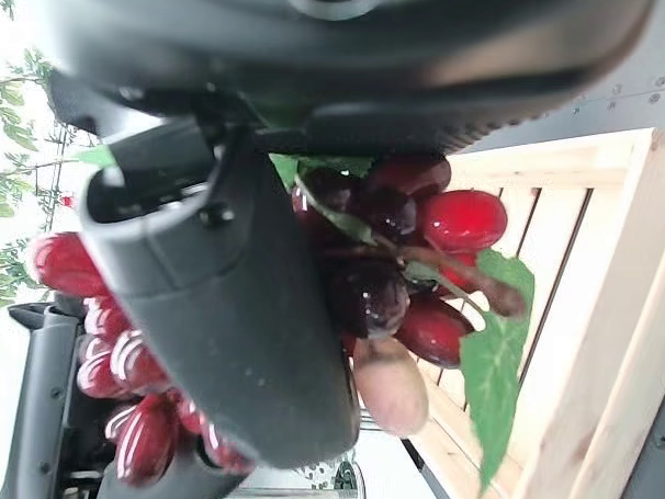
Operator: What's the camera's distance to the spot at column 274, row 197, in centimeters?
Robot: 6.3 centimeters
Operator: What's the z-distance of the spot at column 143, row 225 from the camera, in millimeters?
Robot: 48 millimeters
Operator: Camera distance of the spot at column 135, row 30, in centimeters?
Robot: 3.9 centimeters
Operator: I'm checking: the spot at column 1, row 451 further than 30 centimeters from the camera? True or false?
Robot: false
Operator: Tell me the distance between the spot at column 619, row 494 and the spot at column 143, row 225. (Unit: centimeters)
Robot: 42.5 centimeters
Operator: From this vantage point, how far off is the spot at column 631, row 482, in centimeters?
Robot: 28.7 centimeters
